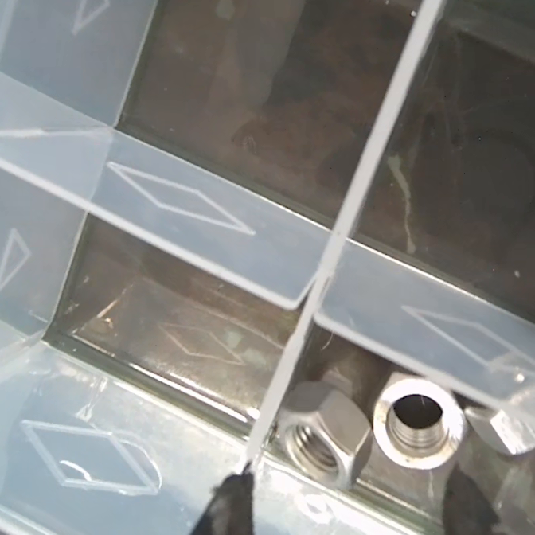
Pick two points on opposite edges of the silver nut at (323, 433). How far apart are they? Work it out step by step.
Physical span ≈ 2.3 cm
Endpoints: (304, 472), (345, 393)
Apparent span = √((345 - 304)² + (472 - 393)²) = 89 px
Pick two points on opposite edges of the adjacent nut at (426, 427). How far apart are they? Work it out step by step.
Physical span ≈ 2.4 cm
Endpoints: (374, 405), (460, 442)
Apparent span = √((460 - 374)² + (442 - 405)²) = 94 px
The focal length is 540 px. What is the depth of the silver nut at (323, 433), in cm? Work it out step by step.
Distance from the camera = focal length × physical span / apparent span = 540 × 2.3 / 89 = 14.0 cm
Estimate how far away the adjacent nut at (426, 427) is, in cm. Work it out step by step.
Distance from the camera = focal length × physical span / apparent span = 540 × 2.4 / 94 = 13.8 cm
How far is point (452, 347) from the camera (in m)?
0.11
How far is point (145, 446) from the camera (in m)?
0.14
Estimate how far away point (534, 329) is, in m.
0.14
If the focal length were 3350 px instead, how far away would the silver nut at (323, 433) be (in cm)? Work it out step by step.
Distance from the camera = focal length × physical span / apparent span = 3350 × 2.3 / 89 = 86.6 cm
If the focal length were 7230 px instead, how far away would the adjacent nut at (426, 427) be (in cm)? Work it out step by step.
Distance from the camera = focal length × physical span / apparent span = 7230 × 2.4 / 94 = 184.6 cm
